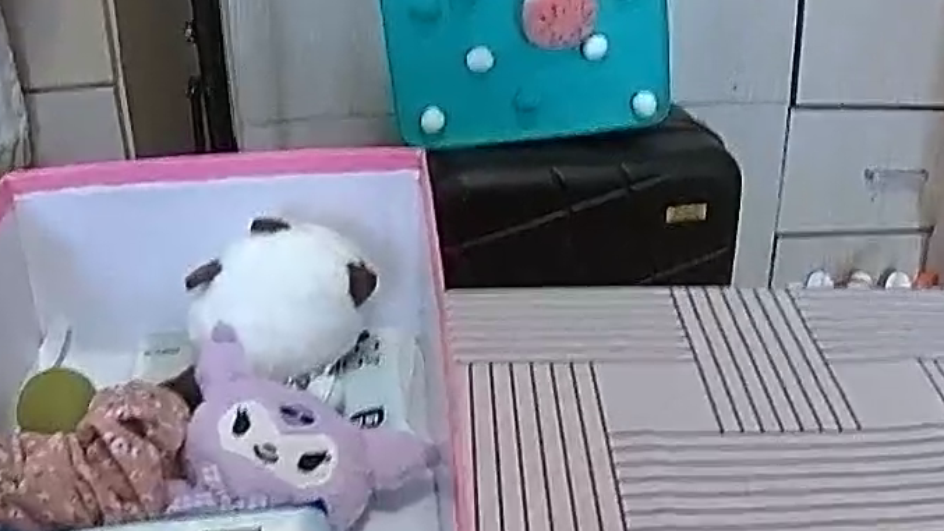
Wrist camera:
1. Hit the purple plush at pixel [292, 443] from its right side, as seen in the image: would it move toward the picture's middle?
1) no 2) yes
1)
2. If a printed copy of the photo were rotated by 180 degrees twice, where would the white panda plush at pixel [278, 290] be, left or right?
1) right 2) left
2)
